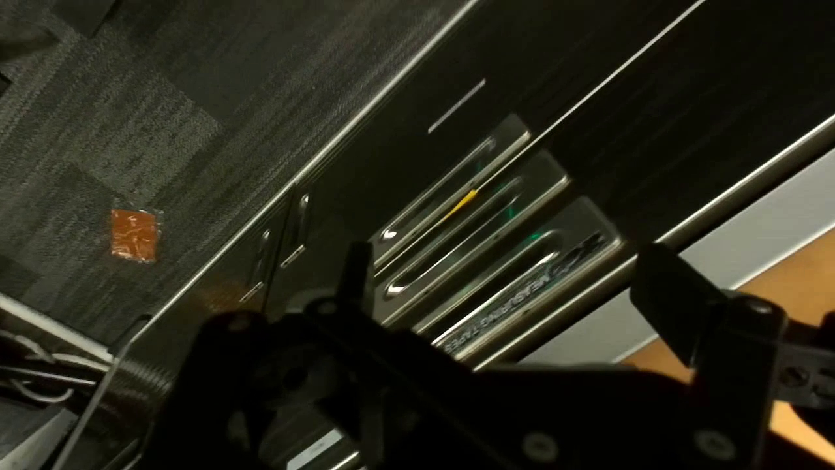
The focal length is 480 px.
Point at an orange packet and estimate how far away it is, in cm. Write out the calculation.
Location: (133, 235)
Edges: (111, 234), (157, 237)
Apparent span = √((157 - 111)² + (237 - 234)²) = 46 px
True span ≈ 11.7 cm
Distance = focal length × true span / apparent span = 480 × 11.7 / 46 = 122.1 cm
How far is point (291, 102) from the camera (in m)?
1.148
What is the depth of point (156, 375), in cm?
147.3
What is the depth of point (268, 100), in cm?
114.0
